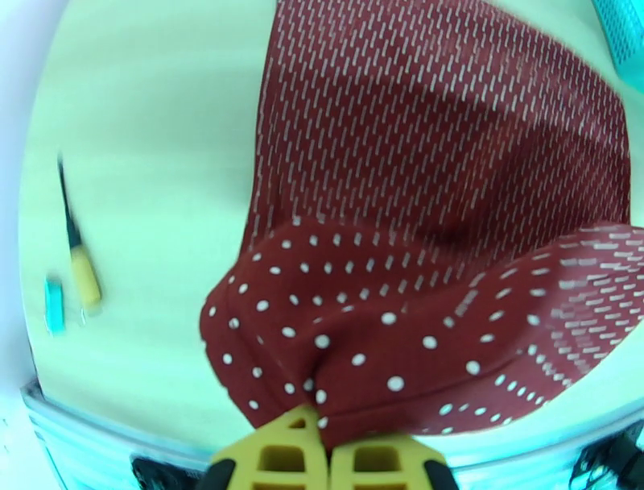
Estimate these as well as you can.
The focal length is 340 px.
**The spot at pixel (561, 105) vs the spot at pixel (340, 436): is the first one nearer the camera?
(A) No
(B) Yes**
A

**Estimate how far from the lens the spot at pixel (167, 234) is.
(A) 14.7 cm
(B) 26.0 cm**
B

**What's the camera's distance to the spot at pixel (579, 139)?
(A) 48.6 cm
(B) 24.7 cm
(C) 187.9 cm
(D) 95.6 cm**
B

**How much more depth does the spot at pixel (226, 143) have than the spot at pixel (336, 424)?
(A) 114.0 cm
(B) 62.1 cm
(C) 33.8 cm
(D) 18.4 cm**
D

